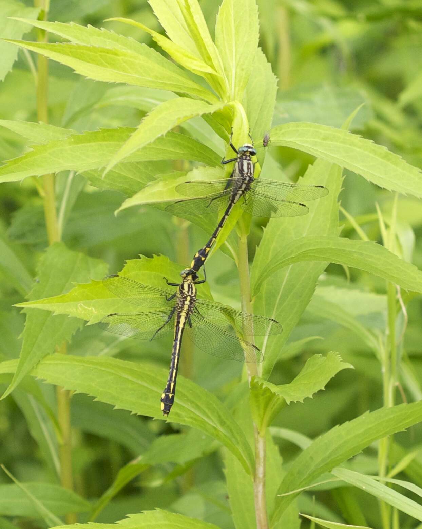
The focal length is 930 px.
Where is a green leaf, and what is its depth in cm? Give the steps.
Location: (296, 275)
Endpoints: (262, 377), (325, 161)
Size in the image = √((325 − 262)² + (377 − 161)²) = 225 px
Actual size ≈ 7.5 cm
Distance = focal length × actual size / size in the image = 930 × 7.5 / 225 = 31.0 cm
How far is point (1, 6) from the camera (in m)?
0.348
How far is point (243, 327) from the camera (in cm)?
30.4
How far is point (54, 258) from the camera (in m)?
0.353
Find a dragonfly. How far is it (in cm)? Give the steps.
Location: (181, 317)
Endpoints: (102, 282), (281, 331)
Size in the image = √((281 − 102)² + (331 − 282)²) = 186 px
Actual size ≈ 6.8 cm
Distance = focal length × actual size / size in the image = 930 × 6.8 / 186 = 34.0 cm
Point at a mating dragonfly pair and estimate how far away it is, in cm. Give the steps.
Location: (184, 301)
Endpoints: (161, 407), (254, 149)
Size in the image = √((254 − 161)² + (407 − 149)²) = 274 px
Actual size ≈ 9.5 cm
Distance = focal length × actual size / size in the image = 930 × 9.5 / 274 = 32.2 cm
